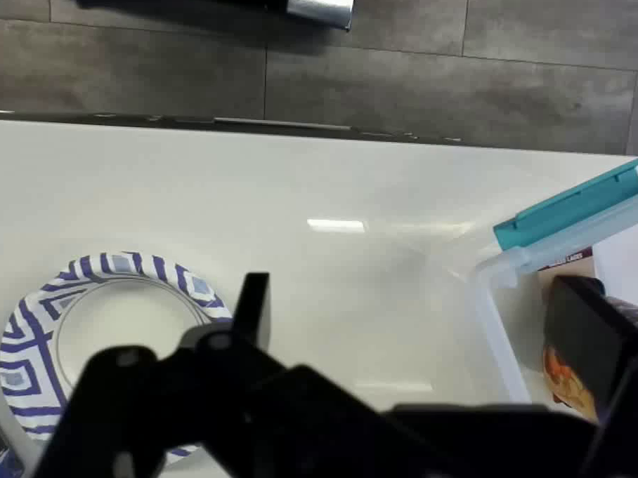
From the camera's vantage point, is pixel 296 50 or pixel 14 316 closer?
pixel 14 316

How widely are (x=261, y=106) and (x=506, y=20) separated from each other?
0.580 meters

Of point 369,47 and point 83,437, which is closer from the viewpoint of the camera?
point 83,437

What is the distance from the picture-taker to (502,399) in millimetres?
414

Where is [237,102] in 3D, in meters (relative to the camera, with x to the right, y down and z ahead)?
(-0.178, -0.298, 1.118)

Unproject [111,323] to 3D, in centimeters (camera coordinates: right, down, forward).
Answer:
(-14.5, 6.0, 35.8)

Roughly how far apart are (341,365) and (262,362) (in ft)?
0.966

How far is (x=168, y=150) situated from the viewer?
34.7cm

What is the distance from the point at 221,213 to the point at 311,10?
82.0 cm

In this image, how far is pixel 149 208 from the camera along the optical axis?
13.82 inches

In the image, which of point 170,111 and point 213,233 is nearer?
point 213,233

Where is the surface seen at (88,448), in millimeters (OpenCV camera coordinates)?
(-37, 34, 83)

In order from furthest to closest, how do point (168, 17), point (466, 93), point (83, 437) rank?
point (466, 93) → point (168, 17) → point (83, 437)

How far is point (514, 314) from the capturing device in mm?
397

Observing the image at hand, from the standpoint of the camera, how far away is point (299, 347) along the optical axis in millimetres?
383

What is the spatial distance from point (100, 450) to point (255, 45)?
1.119 meters

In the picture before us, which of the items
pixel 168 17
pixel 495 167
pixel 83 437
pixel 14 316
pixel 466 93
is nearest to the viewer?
pixel 83 437

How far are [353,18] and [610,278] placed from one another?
2.916 feet

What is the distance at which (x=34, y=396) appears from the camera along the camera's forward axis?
33.3 cm

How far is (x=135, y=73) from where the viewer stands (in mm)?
1080

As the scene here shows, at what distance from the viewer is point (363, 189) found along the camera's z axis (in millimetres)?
370

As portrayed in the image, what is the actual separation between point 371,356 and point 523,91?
1.001 meters

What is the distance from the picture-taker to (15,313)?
12.45 inches
